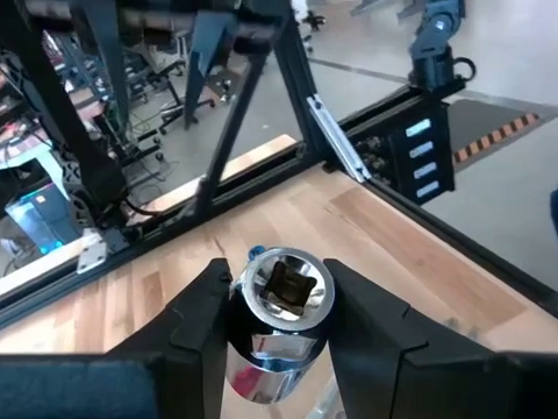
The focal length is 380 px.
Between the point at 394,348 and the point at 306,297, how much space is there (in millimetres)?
30

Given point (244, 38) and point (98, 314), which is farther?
point (98, 314)

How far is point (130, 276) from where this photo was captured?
561 millimetres

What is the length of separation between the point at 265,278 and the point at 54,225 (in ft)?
8.170

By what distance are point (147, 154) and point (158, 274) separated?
128.09 inches

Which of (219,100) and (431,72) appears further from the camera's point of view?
(219,100)

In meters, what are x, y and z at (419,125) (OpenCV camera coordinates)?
(0.239, -0.144, 0.667)

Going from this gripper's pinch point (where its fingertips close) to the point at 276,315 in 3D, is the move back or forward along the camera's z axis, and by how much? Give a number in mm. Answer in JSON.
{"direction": "back", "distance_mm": 26}

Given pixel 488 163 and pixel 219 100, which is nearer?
pixel 488 163

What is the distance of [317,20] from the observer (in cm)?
511.3

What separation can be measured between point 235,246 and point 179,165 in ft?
8.904

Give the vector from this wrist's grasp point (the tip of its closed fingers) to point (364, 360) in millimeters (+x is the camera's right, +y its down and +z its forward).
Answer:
(16, 9, -35)

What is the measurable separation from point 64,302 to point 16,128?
1.688m

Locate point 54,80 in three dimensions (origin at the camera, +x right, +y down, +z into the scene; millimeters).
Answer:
(-284, -162, 451)

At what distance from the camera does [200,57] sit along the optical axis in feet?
0.824

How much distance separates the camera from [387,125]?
651 mm

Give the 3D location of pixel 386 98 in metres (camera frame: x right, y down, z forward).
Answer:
(0.196, -0.204, 0.711)

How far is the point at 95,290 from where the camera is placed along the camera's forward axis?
564 mm

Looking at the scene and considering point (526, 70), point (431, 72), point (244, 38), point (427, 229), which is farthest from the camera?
point (526, 70)

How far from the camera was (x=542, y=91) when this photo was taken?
2.048 metres

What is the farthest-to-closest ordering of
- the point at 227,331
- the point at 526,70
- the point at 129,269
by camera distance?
1. the point at 526,70
2. the point at 129,269
3. the point at 227,331

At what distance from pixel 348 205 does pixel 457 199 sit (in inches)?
49.57

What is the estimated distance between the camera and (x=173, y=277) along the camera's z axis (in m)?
0.524

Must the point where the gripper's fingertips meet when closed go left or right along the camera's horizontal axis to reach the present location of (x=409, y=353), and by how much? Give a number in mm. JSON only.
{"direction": "right", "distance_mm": 19}

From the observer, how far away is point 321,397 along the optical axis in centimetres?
31.7

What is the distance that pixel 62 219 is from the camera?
2.170 metres

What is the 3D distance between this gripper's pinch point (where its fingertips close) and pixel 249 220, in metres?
0.469
